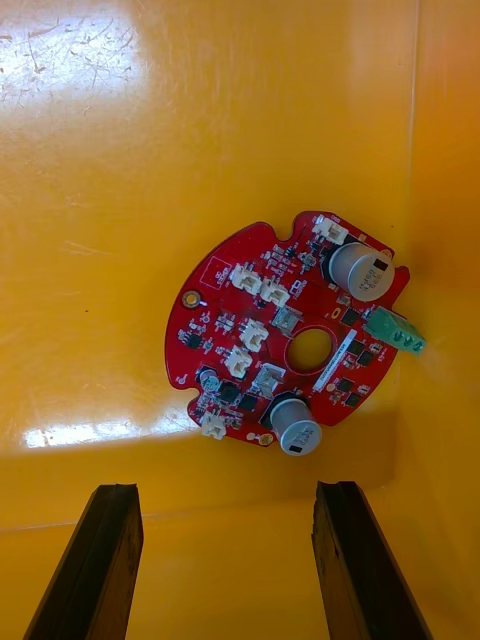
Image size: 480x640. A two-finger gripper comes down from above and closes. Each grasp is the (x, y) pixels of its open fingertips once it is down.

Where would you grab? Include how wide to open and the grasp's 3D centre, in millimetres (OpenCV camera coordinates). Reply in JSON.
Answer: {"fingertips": [[191, 332], [291, 365]], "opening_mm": 40, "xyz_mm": [5, 14, 139]}

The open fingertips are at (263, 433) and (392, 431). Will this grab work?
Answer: No

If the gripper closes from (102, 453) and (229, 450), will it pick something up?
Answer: No

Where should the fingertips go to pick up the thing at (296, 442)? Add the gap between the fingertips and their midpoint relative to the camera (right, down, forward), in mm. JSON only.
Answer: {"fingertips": [[247, 441], [332, 393]], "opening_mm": 38, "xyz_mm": [23, 42, 153]}

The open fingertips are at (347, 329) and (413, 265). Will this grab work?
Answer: No

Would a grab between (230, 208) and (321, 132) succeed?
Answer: No

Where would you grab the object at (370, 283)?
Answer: [[303, 293], [387, 220]]

